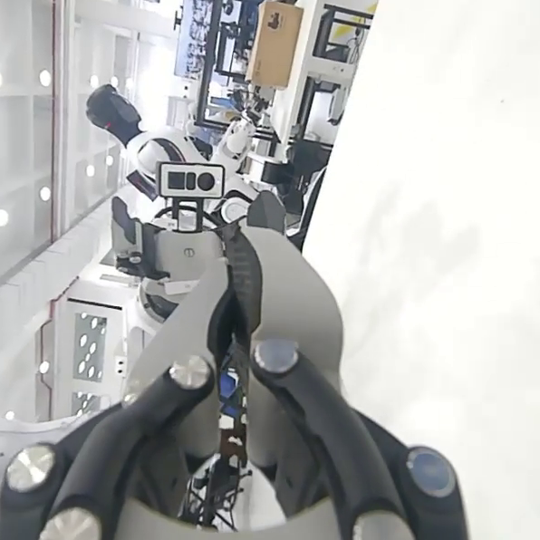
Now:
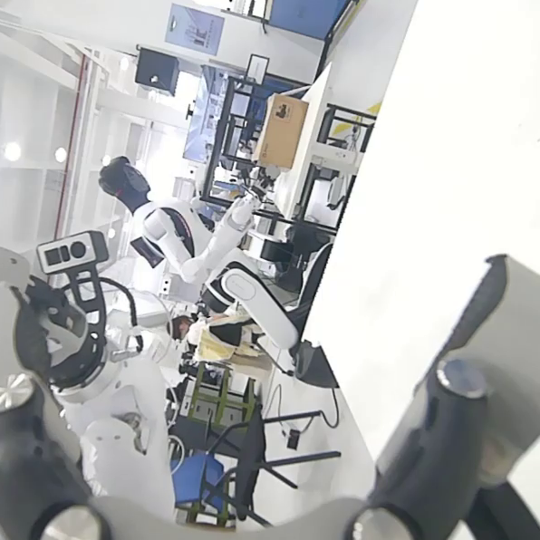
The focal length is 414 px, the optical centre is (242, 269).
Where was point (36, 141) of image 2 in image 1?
[17, 64]
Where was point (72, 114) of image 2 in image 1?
[50, 30]
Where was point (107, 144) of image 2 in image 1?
[93, 62]
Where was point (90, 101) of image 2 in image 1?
[68, 12]
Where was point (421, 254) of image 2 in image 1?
[396, 204]
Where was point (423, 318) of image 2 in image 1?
[394, 268]
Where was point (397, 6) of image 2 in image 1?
out of view
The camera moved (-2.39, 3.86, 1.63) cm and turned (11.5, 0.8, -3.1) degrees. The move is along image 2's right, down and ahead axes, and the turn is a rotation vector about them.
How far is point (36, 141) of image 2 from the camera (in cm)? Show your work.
Match in image 1: (17, 64)
Lens distortion: too large to triangulate
Depth ≈ 471.0 cm
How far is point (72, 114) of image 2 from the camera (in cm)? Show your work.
Match in image 1: (50, 30)
Lens distortion: too large to triangulate
Depth ≈ 525.2 cm
